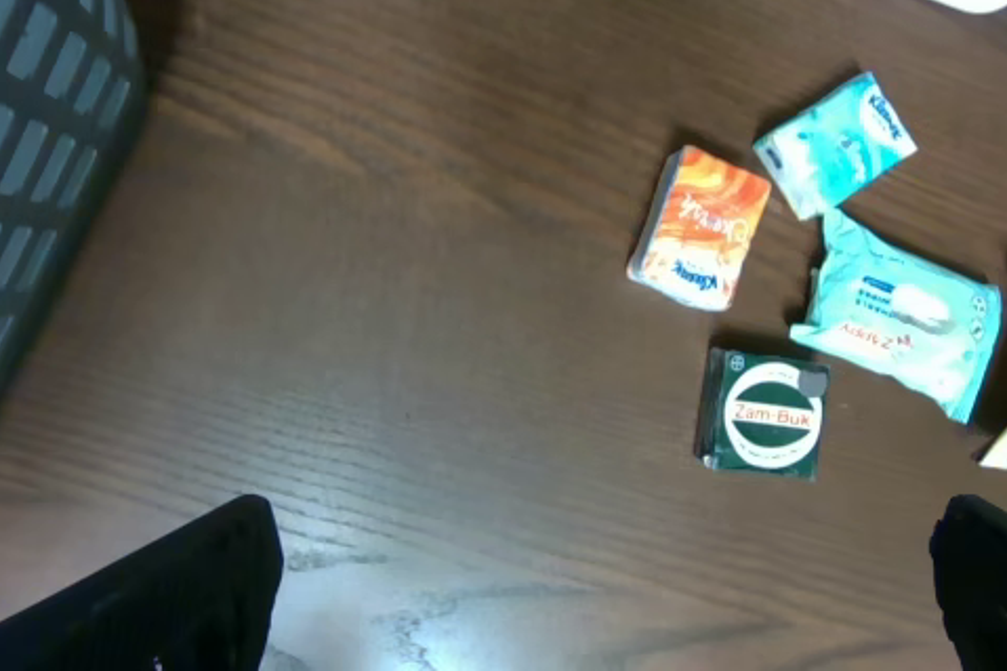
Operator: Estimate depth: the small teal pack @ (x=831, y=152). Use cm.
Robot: Its depth is about 36.7cm.
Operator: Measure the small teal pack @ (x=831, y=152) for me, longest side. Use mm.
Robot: close to 76mm
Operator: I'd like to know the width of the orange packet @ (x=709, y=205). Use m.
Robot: Around 0.055m, I'd say.
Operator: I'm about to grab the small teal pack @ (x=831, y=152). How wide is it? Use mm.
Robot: Around 51mm, I'd say.
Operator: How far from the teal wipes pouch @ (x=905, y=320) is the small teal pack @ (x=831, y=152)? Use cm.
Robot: About 10.0cm apart.
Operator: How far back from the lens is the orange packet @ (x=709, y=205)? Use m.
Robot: The depth is 0.351m.
